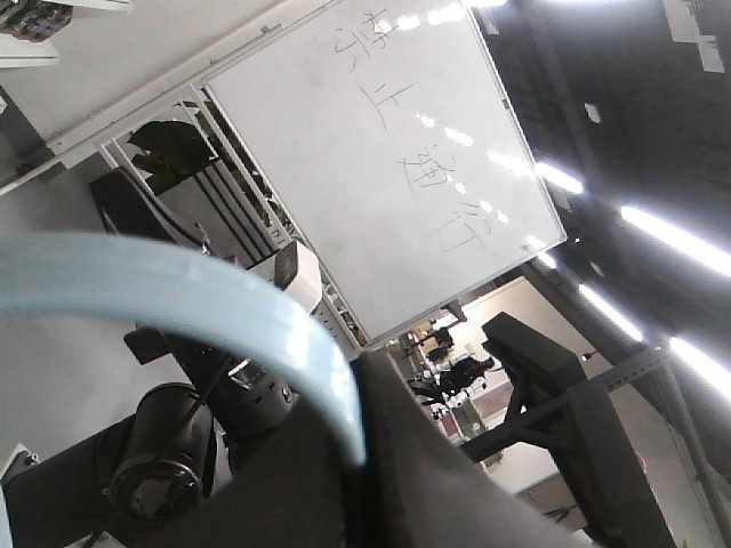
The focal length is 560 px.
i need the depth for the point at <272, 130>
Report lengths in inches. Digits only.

74.9

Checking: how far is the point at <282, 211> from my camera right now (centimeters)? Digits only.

202.8

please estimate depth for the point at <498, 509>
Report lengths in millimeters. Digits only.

65

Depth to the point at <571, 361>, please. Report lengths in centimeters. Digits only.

161.6

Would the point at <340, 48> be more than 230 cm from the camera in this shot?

Nope

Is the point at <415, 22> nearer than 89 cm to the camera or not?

Nope

